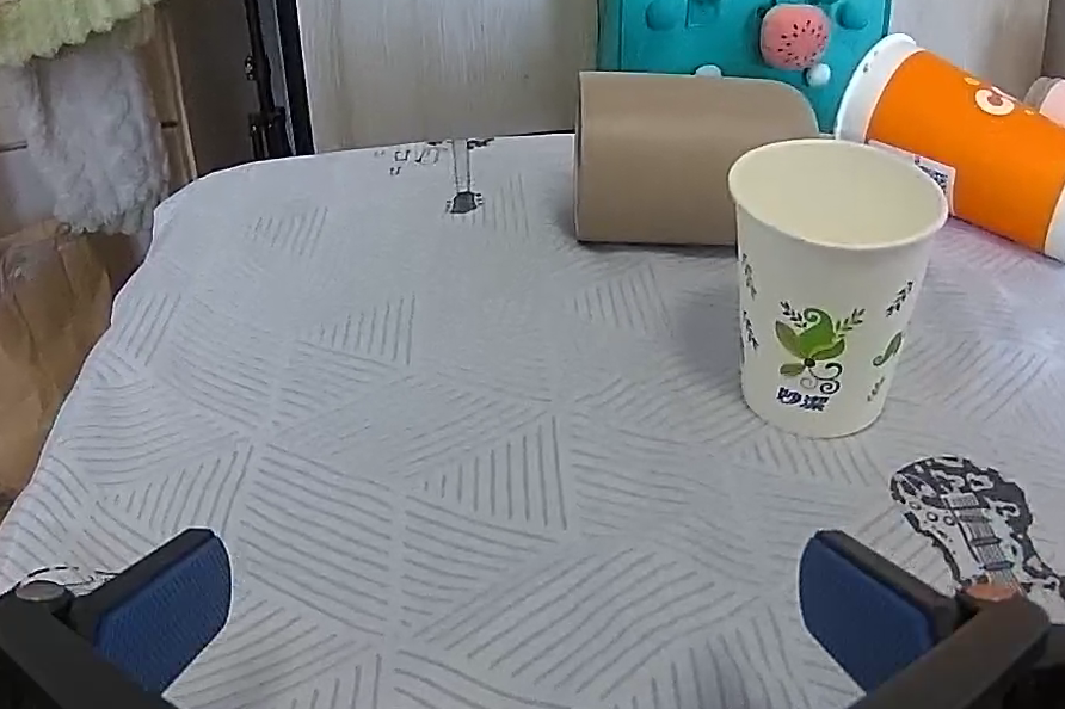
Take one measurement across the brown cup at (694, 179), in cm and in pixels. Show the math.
True size ≈ 7.4 cm
Opposite edges: (692, 247), (698, 75)
Size in the image = √((698 - 692)² + (247 - 75)²) = 172 px
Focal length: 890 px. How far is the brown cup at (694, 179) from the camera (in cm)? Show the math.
Depth = focal length · true size / size in the image = 890 · 7.4 / 172 = 38.3 cm
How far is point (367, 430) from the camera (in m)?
0.29
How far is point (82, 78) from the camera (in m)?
0.88
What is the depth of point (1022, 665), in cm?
7.6
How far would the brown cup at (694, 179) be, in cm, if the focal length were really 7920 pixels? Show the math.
Depth = focal length · true size / size in the image = 7920 · 7.4 / 172 = 340.7 cm
